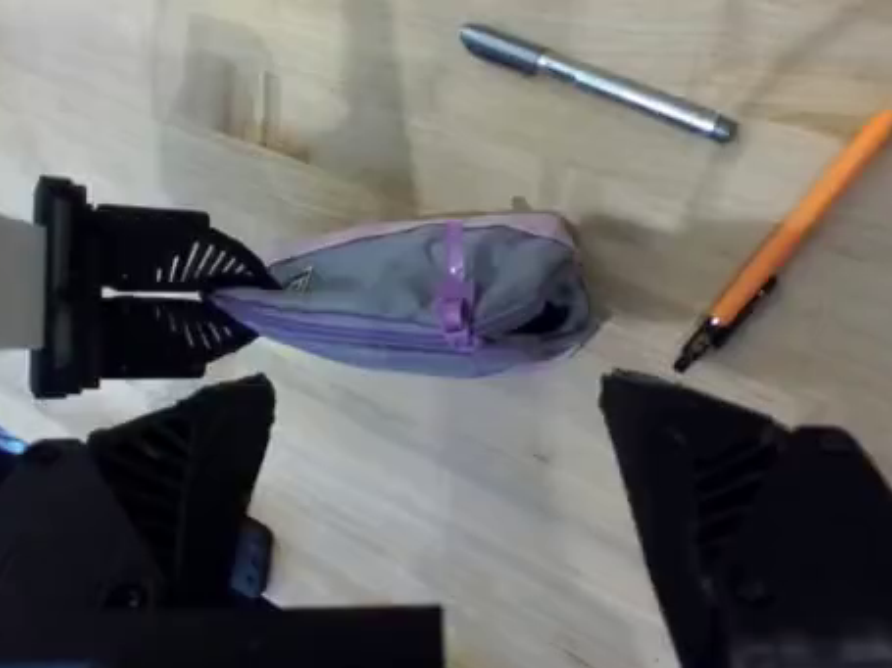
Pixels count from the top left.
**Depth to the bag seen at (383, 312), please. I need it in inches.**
13.1

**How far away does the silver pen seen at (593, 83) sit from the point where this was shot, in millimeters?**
342

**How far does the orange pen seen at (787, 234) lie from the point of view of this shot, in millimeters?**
321

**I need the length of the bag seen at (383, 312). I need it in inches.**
7.3

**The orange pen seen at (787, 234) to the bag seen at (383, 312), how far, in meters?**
0.185

